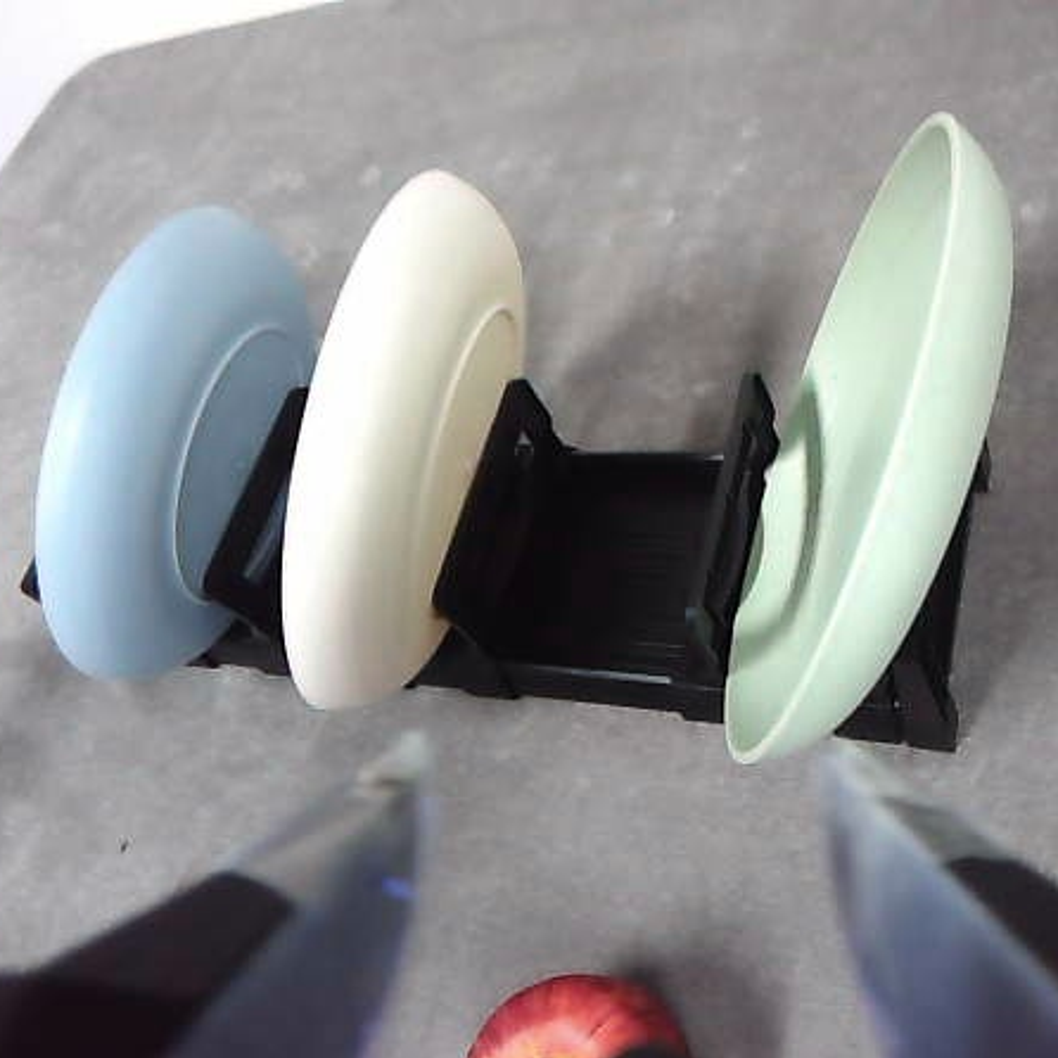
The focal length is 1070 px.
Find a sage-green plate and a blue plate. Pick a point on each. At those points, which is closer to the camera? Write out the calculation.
Sage-green plate: pixel (912, 451), depth ≈ 23.6 cm
Blue plate: pixel (195, 342), depth ≈ 38.1 cm
Depths: 23.6 < 38.1
Answer: sage-green plate
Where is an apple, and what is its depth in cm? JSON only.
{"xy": [565, 1025], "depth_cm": 30.5}
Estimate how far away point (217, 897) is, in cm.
9.0
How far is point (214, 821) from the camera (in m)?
0.469
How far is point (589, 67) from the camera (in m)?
0.636
